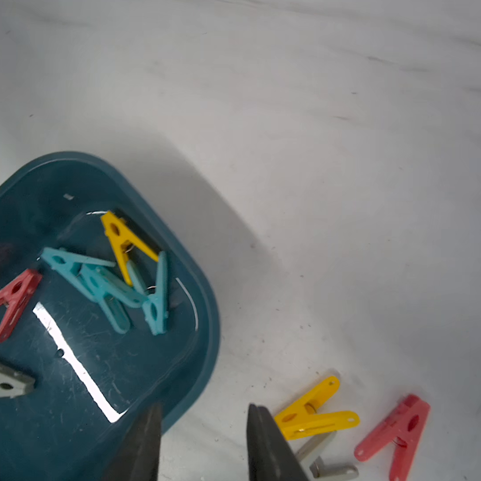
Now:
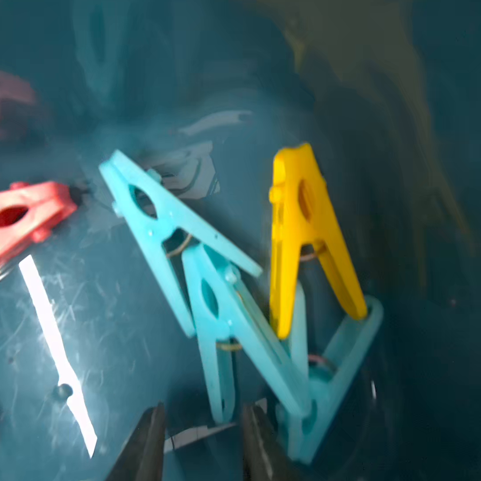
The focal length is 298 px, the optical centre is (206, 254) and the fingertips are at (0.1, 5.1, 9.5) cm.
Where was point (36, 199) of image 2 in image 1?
[23, 277]
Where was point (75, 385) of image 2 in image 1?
[65, 347]
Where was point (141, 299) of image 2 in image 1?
[76, 299]
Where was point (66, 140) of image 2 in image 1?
[30, 252]
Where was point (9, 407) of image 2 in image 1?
[41, 369]
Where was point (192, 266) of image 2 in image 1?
[84, 273]
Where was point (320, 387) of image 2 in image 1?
[152, 296]
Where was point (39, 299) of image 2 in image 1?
[40, 317]
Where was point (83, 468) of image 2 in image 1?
[79, 385]
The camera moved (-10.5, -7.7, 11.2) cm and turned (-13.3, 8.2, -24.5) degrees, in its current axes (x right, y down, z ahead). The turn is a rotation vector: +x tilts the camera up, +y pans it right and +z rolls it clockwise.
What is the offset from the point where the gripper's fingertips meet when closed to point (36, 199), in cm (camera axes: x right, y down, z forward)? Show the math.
Match in image 1: (23, 277)
Lens distortion: small, but non-square pixels can throw off triangulation
Depth by eye ≈ 8.8 cm
Right of the camera = (x − centre x) × depth / focal length = (36 − 206) × 8.8 / 298 = -5.0 cm
Down from the camera = (y − centre y) × depth / focal length = (199 − 254) × 8.8 / 298 = -1.6 cm
Offset = (right, down, depth) − fingertips = (-5.0, -1.6, 8.8) − (0.1, 5.1, 9.5) = (-5.1, -6.7, -0.7) cm
Between the fingers? no
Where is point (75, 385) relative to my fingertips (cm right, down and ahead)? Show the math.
Match in image 1: (65, 347)
Lens distortion: small
Without the rotation = (65, 347) rotated by (13.3, -8.2, 24.5) degrees = (0, 202)
Parallax in y = 202 − 385 = -183 px
Pixels from centre = 202 − 254 = -52 px
Depth = (focal length × move down − pixels from centre × move ahead) / parallax = (298 × (-7.7) − (-52) × 11.2) / (-183) = (-2294.6 − (-582.4)) / (-183) = -1712.2 / (-183) = 9.4 cm
Right of the camera ≈ -4.1 cm
Down from the camera ≈ 3.8 cm
Offset = (right, down, depth) − fingertips = (-4.1, 3.8, 9.4) − (0.1, 5.1, 9.5) = (-4.2, -1.3, -0.1) cm
Between the fingers? maybe
